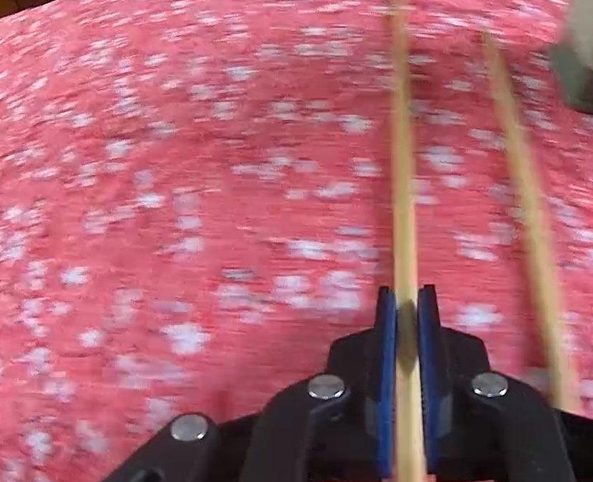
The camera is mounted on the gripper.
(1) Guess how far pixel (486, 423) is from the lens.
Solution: 66 mm.
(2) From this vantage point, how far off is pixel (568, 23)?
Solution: 169 mm.
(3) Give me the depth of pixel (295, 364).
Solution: 132 mm.
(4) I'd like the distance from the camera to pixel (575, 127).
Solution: 166 mm.
